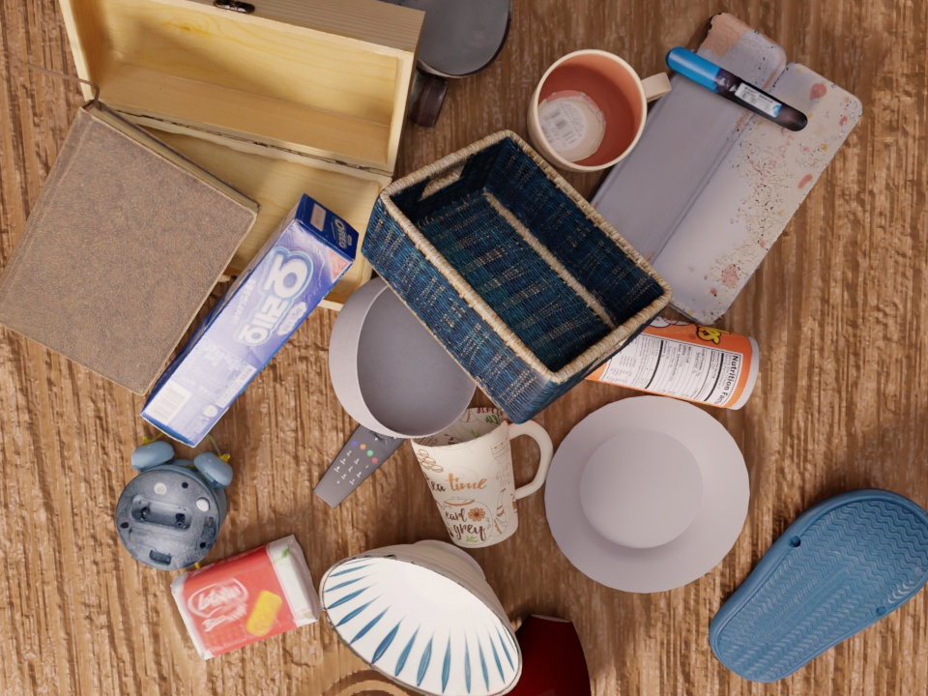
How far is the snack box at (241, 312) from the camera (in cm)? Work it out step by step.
Edge pixels: (338, 216), (166, 433)
Actual span ≈ 21.8 cm
Apparent span = √((338 - 166)² + (433 - 216)²) = 277 px
Focal length ≈ 890 px
Distance from the camera = focal length · actual span / apparent span = 890 · 21.8 / 277 = 70.0 cm
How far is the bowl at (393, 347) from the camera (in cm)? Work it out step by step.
Edge pixels: (339, 310), (445, 429)
Actual span ≈ 12.8 cm
Apparent span = √((445 - 339)² + (429 - 310)²) = 159 px
Distance from the camera = focal length · actual span / apparent span = 890 · 12.8 / 159 = 71.6 cm
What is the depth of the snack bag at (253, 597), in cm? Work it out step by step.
Edge pixels: (183, 621), (311, 575)
Actual span ≈ 12.0 cm
Apparent span = √((311 - 183)² + (621 - 575)²) = 136 px
Distance from the camera = focal length · actual span / apparent span = 890 · 12.0 / 136 = 78.5 cm
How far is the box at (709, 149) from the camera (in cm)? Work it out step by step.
Edge pixels: (825, 78), (671, 305)
Actual span ≈ 22.3 cm
Apparent span = √((825 - 671)² + (305 - 78)²) = 274 px
Distance from the camera = focal length · actual span / apparent span = 890 · 22.3 / 274 = 72.4 cm
